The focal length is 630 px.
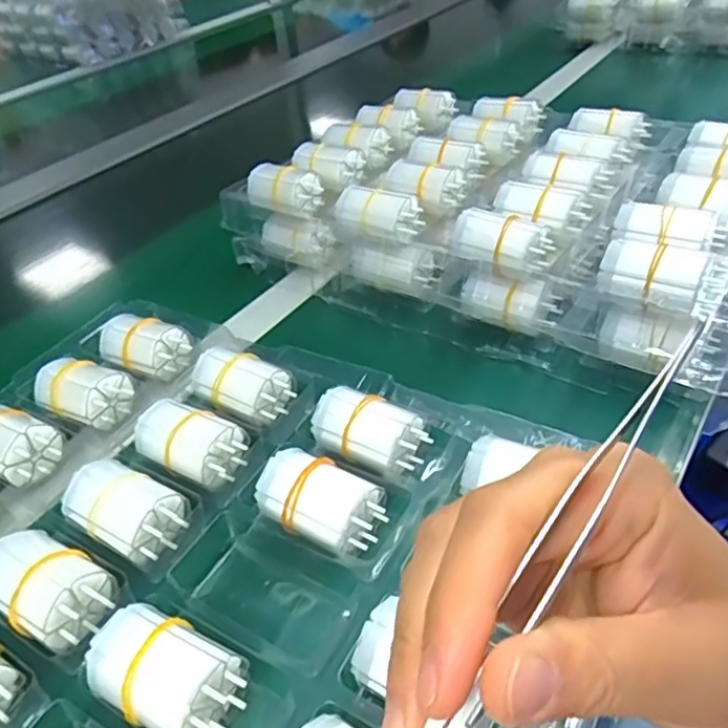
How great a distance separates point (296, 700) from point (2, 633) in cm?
13.6

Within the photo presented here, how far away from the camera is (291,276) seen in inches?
20.27

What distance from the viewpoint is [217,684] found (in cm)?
24.9

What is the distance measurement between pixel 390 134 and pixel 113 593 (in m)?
0.446

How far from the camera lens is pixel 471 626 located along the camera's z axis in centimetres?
12.8

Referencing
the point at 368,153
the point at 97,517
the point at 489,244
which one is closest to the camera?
the point at 97,517

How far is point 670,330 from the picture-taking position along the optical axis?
0.362 meters

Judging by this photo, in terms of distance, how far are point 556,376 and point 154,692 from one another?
284mm

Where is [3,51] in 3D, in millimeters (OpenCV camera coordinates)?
(-745, -645, 1296)

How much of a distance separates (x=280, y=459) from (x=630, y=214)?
0.881ft

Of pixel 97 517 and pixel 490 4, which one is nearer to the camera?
pixel 97 517

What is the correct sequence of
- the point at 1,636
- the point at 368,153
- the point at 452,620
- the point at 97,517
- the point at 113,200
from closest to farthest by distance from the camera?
the point at 452,620 → the point at 1,636 → the point at 97,517 → the point at 368,153 → the point at 113,200

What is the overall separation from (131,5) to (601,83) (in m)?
0.899

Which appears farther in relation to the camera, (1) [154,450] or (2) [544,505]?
(1) [154,450]

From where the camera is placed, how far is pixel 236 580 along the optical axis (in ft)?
1.036

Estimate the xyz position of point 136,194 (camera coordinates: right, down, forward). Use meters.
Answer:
(-0.739, -0.551, 2.039)

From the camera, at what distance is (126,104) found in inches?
50.10

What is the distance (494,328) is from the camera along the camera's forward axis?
43.1cm

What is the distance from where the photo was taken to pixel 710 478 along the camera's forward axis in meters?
0.620

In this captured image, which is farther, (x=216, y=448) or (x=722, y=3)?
(x=722, y=3)

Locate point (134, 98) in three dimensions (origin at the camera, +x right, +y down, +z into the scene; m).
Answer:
(-0.470, -0.546, 1.286)

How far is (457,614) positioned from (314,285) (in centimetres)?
39.2

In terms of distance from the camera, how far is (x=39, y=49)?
49.10 inches
